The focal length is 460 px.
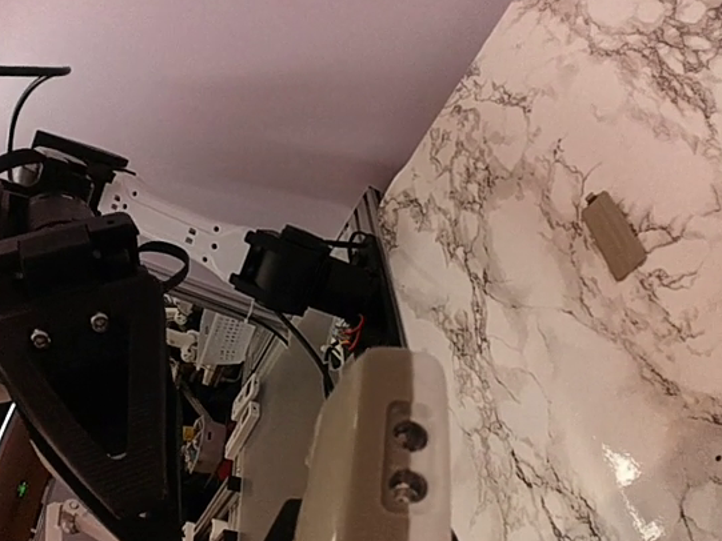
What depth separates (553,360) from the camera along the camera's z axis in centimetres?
26.0

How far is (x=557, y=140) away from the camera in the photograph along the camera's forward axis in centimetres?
32.7

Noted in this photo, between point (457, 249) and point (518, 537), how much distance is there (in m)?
0.252

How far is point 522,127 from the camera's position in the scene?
377mm

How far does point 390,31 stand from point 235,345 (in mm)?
753

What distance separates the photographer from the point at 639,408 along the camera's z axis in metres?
0.193

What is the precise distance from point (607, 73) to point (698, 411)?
248mm

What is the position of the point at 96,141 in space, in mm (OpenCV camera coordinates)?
(-394, -196, 593)

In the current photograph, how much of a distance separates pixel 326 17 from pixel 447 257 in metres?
0.350

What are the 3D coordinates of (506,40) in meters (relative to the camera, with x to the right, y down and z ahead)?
(0.164, -0.257, 0.455)

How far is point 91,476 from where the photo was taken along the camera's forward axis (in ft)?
0.316

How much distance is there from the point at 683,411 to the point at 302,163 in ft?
1.900

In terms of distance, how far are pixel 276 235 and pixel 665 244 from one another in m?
0.349

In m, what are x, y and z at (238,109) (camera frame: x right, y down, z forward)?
(-0.167, -0.222, 0.592)

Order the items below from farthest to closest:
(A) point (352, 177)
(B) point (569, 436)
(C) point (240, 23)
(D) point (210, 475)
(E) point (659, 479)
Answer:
1. (D) point (210, 475)
2. (A) point (352, 177)
3. (C) point (240, 23)
4. (B) point (569, 436)
5. (E) point (659, 479)

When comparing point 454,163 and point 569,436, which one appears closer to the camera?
point 569,436

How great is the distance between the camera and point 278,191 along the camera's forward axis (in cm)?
67.7

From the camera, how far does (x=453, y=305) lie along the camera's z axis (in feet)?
1.254

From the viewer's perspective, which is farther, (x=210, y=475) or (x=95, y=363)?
(x=210, y=475)

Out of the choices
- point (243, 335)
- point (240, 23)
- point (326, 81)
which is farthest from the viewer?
point (243, 335)

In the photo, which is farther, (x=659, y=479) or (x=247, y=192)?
(x=247, y=192)

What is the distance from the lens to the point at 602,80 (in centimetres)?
29.5

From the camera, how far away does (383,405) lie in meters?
0.065
